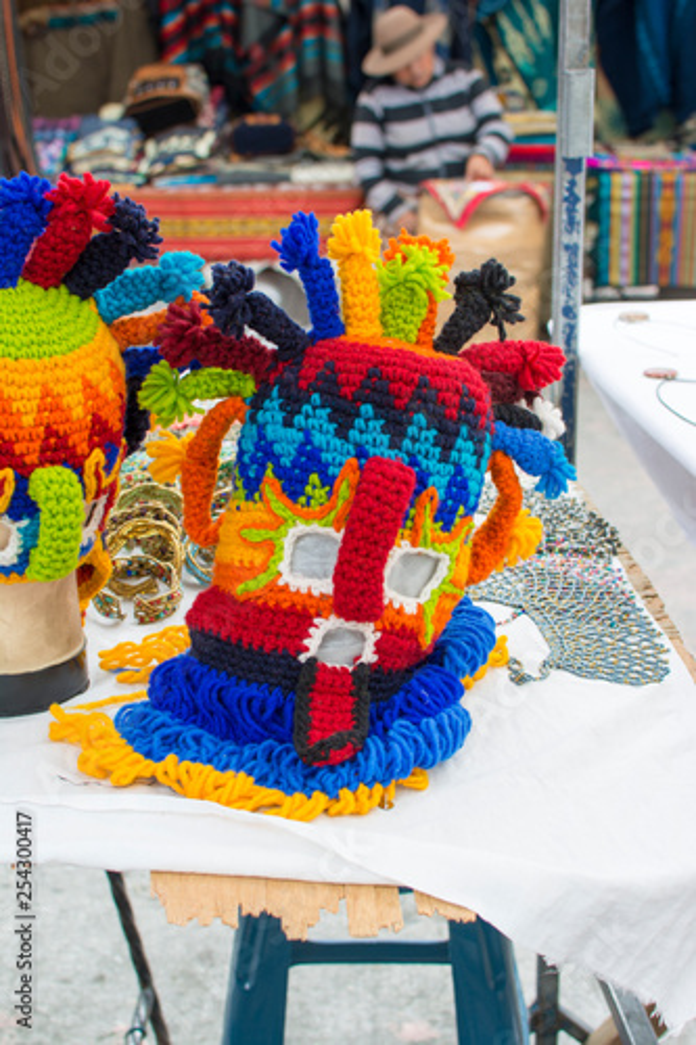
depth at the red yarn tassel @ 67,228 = 94.8 cm
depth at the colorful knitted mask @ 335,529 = 95.4 cm
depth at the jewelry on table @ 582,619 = 117.5 cm
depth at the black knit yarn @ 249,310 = 92.6 cm
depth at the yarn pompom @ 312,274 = 95.6 cm
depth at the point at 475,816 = 93.6 cm
